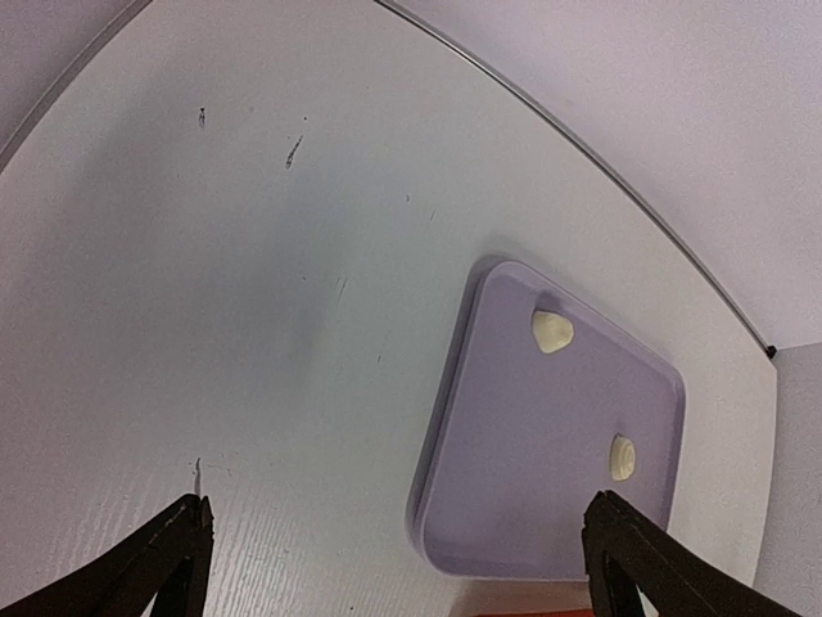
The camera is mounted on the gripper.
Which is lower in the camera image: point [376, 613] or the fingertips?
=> Point [376, 613].
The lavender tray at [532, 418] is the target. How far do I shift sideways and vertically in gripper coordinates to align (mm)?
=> Right 97 mm, then down 118 mm.
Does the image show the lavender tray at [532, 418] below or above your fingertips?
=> Above.
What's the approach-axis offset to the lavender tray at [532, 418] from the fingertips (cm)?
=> 17.3 cm.
